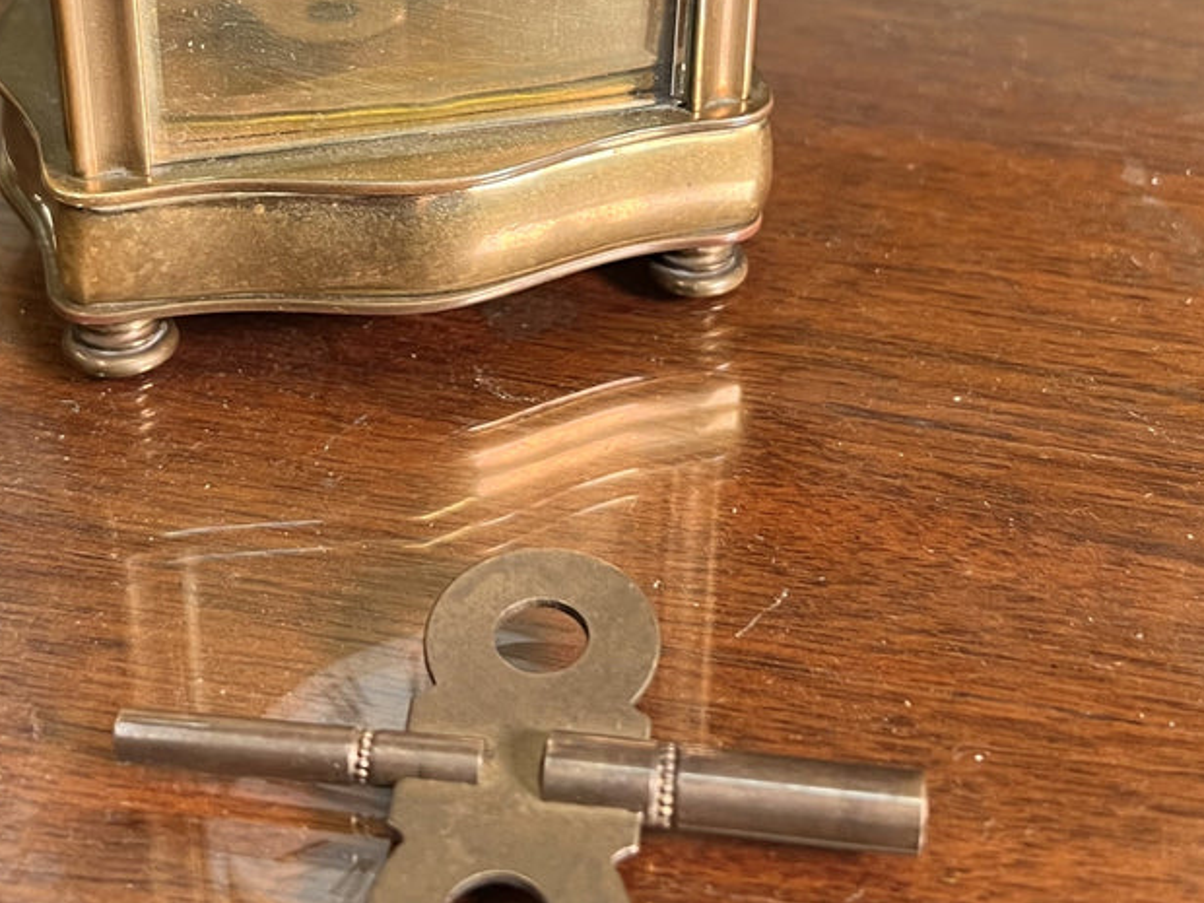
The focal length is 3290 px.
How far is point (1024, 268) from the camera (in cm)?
30.4
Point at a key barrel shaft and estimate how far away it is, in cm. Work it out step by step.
Pixel: (569, 777)
Edges: (113, 733), (921, 810)
Size in pixels = √((921 − 113)² + (810 − 733)²) = 812 px
True size ≈ 5.9 cm
Depth = focal length × true size ÷ size in pixels = 3290 × 5.9 ÷ 812 = 23.9 cm
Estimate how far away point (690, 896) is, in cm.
23.8
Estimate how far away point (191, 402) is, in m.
0.286
